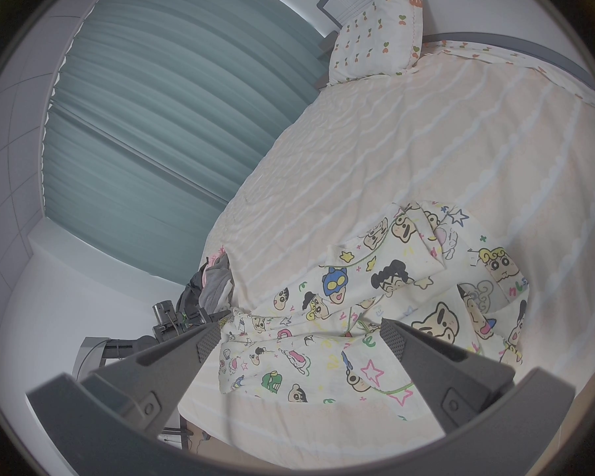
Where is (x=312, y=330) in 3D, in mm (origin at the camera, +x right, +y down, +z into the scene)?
(23, 144, 244)

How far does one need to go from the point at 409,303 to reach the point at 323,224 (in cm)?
22.2

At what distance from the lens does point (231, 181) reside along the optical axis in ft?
4.968

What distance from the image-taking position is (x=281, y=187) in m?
0.613

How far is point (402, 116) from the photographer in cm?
29.2

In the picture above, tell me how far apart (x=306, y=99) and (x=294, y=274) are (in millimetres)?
1495

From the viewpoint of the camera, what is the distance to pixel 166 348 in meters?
0.047

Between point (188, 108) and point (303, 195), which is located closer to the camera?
point (303, 195)

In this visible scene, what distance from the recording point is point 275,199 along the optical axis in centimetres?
61.0

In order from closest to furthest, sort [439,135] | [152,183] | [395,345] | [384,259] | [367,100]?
[395,345]
[384,259]
[439,135]
[367,100]
[152,183]

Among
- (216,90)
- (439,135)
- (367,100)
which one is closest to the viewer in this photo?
(439,135)

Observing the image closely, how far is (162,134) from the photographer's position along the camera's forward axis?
1066mm

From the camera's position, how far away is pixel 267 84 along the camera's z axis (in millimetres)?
1049

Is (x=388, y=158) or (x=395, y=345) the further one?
(x=388, y=158)

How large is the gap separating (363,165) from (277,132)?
1285 millimetres

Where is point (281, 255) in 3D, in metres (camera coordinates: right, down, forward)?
(-0.039, 0.042, 0.417)

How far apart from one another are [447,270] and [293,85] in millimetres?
1593

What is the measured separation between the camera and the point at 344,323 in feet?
0.731

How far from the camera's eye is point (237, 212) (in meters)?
0.981

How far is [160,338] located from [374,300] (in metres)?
0.463

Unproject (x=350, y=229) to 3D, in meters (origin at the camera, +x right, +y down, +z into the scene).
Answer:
(0.092, -0.015, 0.290)

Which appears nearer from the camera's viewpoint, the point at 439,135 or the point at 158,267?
the point at 439,135

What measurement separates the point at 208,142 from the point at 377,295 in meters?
1.617
